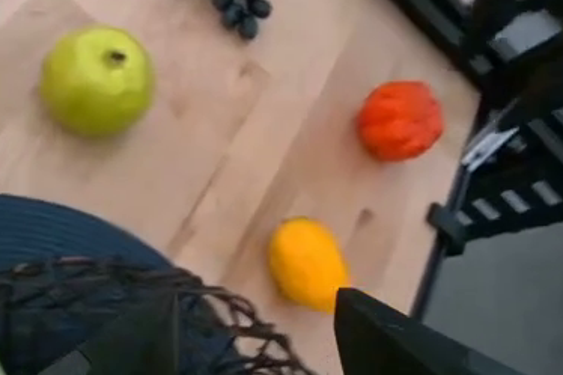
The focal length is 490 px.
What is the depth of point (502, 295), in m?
1.782
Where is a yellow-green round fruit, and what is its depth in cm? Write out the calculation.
Pixel: (97, 86)
Edges: (41, 81), (154, 81)
Span in the image = 154 − 41 = 113 px
True span ≈ 7.3 cm
Depth = focal length × true span ÷ span in the image = 490 × 7.3 ÷ 113 = 31.7 cm
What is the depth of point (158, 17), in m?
0.404
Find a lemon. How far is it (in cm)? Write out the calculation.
Pixel: (304, 256)
Edges: (268, 246), (349, 279)
Span in the image = √((349 − 268)² + (279 − 246)²) = 87 px
True span ≈ 6.6 cm
Depth = focal length × true span ÷ span in the image = 490 × 6.6 ÷ 87 = 37.2 cm
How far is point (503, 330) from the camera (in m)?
1.745
